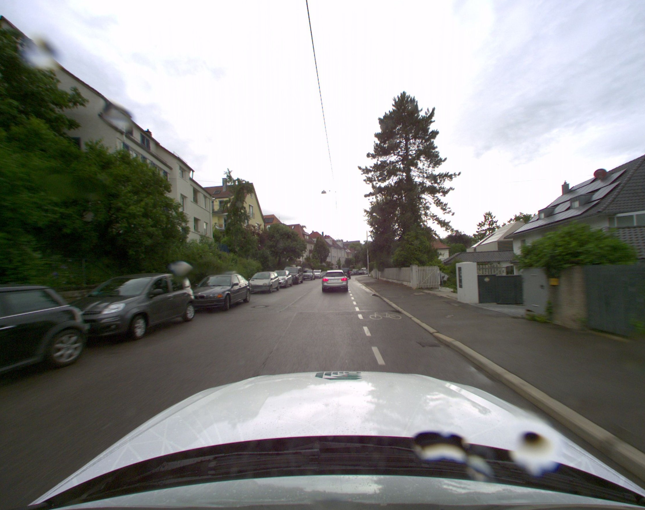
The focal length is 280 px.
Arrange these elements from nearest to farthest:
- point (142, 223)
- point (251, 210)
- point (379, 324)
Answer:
point (379, 324) < point (142, 223) < point (251, 210)

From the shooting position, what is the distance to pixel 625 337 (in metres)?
4.50

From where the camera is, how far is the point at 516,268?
7040mm

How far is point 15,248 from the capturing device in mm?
7846

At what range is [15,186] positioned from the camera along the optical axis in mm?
7486

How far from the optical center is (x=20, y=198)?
7155 mm

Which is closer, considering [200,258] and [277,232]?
[200,258]

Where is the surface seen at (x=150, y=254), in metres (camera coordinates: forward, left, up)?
(13.56, 8.05, 0.02)

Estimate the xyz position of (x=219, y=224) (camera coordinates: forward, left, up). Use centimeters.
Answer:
(4584, 1633, 476)

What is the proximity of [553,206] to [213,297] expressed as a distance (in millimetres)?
34457

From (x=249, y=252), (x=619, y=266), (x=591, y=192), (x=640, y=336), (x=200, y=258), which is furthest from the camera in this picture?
(x=249, y=252)

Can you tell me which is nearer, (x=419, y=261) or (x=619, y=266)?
(x=619, y=266)

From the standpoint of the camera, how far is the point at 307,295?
1706cm

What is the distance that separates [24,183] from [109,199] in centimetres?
418

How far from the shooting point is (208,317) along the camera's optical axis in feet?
31.9

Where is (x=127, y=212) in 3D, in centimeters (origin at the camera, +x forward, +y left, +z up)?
(1367, 911, 197)

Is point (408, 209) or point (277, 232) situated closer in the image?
point (408, 209)

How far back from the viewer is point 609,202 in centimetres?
1825

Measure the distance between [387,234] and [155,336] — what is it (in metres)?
18.2

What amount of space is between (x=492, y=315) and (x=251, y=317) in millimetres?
7293

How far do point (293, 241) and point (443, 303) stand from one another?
36.2 metres

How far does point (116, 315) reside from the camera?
6.30 meters

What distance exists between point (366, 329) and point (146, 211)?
11.3 m
